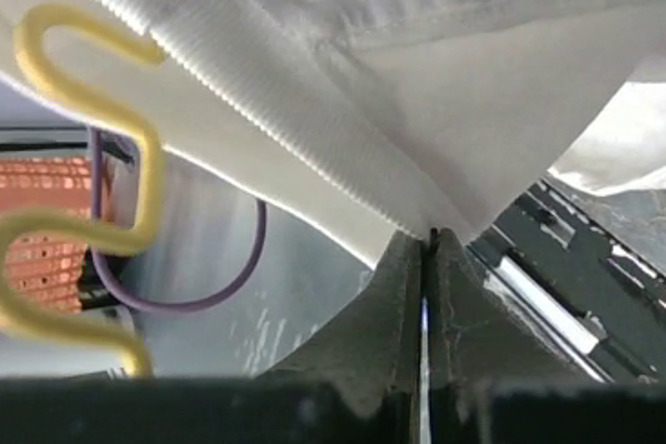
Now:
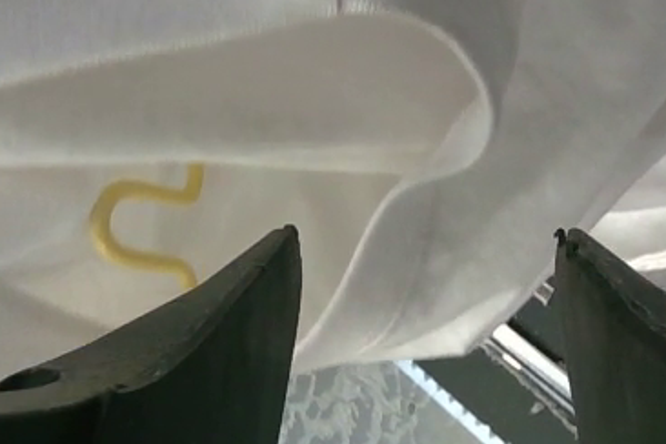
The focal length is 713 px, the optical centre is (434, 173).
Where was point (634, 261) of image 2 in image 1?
[647, 176]
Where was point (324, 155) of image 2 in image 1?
moved
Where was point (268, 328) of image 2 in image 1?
on the gripper
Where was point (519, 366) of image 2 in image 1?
[534, 318]
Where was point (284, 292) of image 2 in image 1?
on the gripper
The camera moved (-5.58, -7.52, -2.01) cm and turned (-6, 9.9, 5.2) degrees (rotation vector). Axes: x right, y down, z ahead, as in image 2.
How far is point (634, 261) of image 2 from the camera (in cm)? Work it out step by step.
Same point in image 1: (647, 176)
Lens distortion: small
Corrected for the turn = (647, 176) rotated by (6, -9.9, -5.2) degrees = (515, 89)
Shift in y = 89 - 261 = -172 px
Pixels from centre = 89 - 173 = -84 px
Depth = (focal length * move down - pixels from centre * move ahead) / shift = (713 * (-7.52) - (-84) * (-2.01)) / (-172) = (-5361.76 - 168.84) / (-172) = -5530.6 / (-172) = 32.2 cm
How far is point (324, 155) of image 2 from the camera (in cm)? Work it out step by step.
Same point in image 1: it moved, so can't triangulate
Depth by eye: about 15.7 cm
